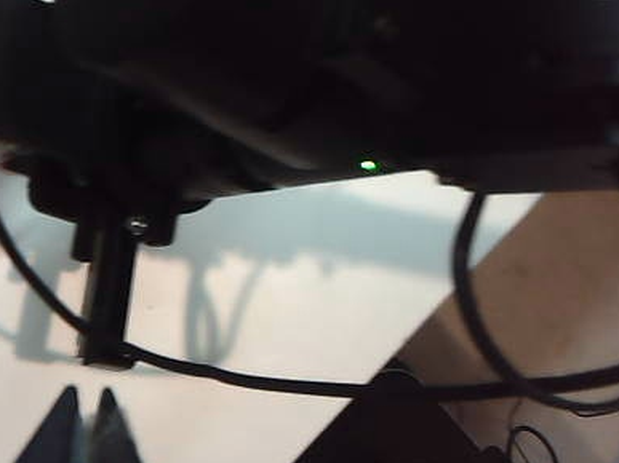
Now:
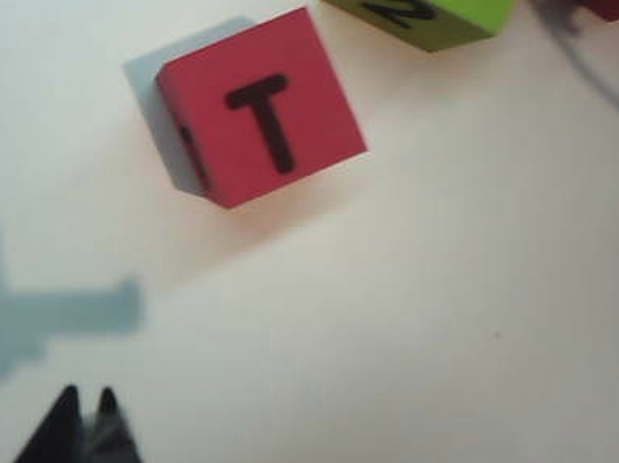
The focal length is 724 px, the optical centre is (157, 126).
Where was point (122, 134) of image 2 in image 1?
out of view
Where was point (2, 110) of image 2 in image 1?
out of view
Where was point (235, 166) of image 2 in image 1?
out of view
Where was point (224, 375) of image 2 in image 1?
out of view
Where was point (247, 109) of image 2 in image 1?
out of view
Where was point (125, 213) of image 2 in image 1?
out of view
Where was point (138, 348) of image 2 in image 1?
out of view
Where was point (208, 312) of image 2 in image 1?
out of view
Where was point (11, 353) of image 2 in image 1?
out of view
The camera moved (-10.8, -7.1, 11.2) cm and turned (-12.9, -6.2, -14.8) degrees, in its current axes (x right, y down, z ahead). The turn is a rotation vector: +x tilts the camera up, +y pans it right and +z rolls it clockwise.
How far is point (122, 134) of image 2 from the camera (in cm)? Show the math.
Same point in image 1: out of view, so can't triangulate
Estimated depth ≈ 27.7 cm
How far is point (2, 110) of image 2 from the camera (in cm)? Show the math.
Same point in image 1: out of view, so can't triangulate
Estimated depth ≈ 27.4 cm
